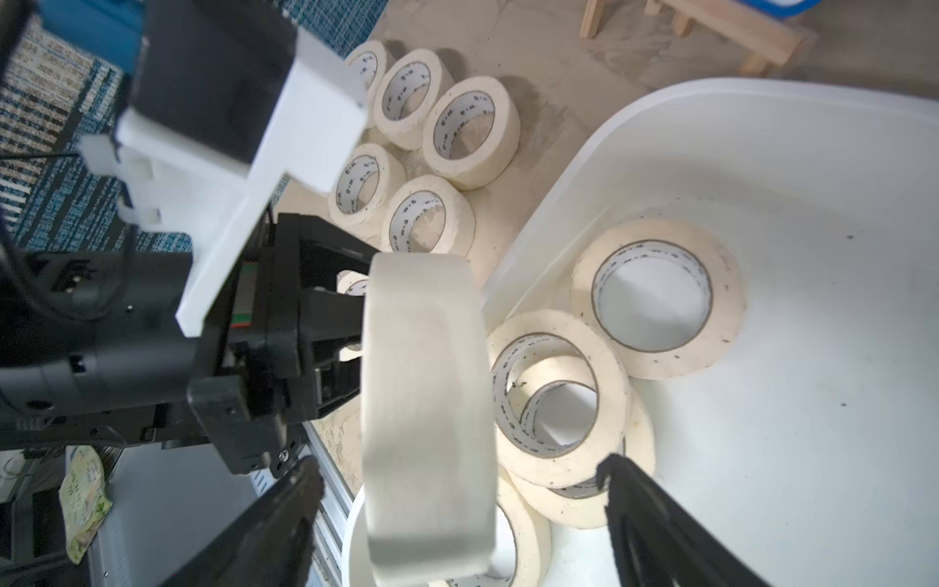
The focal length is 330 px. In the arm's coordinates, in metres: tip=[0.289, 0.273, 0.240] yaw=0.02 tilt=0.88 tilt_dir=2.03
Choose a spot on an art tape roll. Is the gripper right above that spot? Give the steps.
Art tape roll: at (673, 241)
Going straight down, the gripper lands at: (584, 429)
Gap right in the image: about 0.085 m
Gap up in the image: about 0.129 m
Image right, in the arm's axes = (cos(yaw), sin(yaw)) = (cos(0.02), sin(0.02)) = (1.000, 0.020)
Image up, in the arm's axes = (-sin(yaw), cos(yaw)) = (-0.020, 1.000)
Move = gap right * image right + gap up * image up = 0.085 * (1.000, 0.020) + 0.129 * (-0.020, 1.000) = (0.082, 0.131) m
Goal = tip + move = (0.289, 0.273) + (0.082, 0.131) = (0.371, 0.404) m
Length of the move = sqrt(0.082^2 + 0.131^2) = 0.155 m
Lined up (within 0.02 m)? 0.155 >= 0.02, so no
